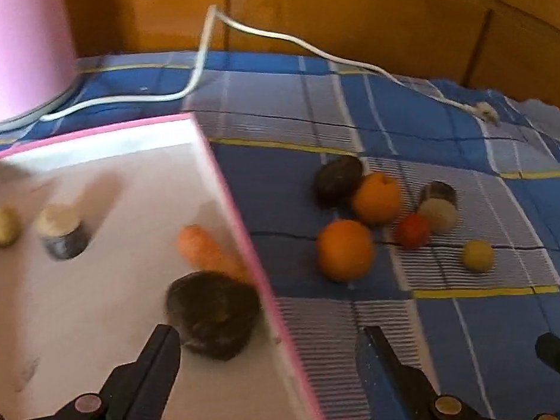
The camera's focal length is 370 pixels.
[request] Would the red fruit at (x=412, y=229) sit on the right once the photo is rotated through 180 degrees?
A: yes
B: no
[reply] B
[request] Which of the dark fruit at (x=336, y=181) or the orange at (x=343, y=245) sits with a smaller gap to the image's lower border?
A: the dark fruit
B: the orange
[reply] B
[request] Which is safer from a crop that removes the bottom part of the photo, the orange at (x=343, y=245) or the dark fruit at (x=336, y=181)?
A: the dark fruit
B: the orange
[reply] A
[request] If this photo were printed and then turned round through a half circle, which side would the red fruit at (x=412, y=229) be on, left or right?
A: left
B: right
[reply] A
